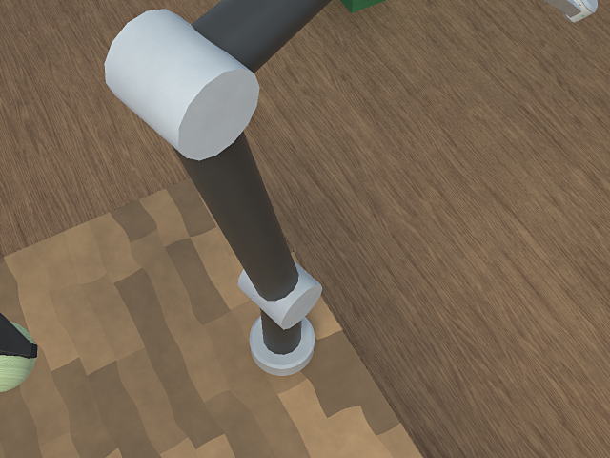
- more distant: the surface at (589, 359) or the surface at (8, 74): the surface at (8, 74)
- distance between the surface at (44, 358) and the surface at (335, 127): 1.3 metres
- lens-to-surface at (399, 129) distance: 2.1 metres
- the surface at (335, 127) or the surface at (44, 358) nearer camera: the surface at (44, 358)
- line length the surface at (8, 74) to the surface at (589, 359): 1.9 metres
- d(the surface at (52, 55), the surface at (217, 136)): 2.0 metres
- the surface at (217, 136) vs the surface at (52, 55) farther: the surface at (52, 55)
